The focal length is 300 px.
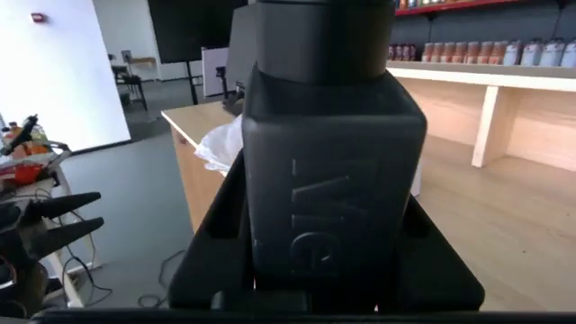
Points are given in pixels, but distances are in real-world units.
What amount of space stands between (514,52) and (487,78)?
1670 millimetres

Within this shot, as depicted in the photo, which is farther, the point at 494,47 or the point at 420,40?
the point at 420,40

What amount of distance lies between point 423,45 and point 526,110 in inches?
81.78

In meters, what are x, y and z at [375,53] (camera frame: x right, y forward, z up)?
(0.019, 0.062, 0.023)

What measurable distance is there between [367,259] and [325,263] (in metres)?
0.010

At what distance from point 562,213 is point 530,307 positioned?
8.10 inches

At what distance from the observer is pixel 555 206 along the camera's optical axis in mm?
426

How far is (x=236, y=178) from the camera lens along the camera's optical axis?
0.100m

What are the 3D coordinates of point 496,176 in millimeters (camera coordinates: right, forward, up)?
(373, 521, -23)

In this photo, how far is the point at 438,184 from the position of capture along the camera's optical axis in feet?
1.693

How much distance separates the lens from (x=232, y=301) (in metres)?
0.061

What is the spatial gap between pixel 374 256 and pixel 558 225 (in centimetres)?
46.9

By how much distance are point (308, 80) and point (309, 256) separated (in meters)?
0.041

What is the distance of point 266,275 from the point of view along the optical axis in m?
0.074

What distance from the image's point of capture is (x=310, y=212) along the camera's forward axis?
6.3 centimetres

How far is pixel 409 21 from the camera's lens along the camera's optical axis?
7.762 ft

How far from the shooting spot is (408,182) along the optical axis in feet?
0.196

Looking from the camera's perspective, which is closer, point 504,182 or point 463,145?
point 504,182

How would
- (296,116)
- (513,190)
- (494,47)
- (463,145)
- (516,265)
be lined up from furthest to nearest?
(494,47) → (463,145) → (513,190) → (516,265) → (296,116)

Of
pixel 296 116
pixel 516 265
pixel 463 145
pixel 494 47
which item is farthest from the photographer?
pixel 494 47

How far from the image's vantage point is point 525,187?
0.478m

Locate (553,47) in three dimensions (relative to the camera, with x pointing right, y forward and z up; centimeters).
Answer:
(146.5, 161.0, 64.0)

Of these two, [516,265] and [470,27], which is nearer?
[516,265]
